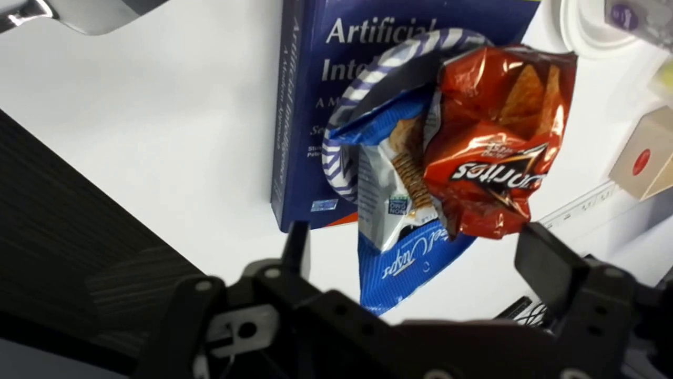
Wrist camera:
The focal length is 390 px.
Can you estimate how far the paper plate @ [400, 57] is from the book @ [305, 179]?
0.132 m

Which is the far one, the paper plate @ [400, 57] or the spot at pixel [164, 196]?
the spot at pixel [164, 196]

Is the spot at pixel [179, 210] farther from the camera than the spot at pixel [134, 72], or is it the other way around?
the spot at pixel [179, 210]

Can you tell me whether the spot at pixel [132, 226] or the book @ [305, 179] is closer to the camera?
the book @ [305, 179]

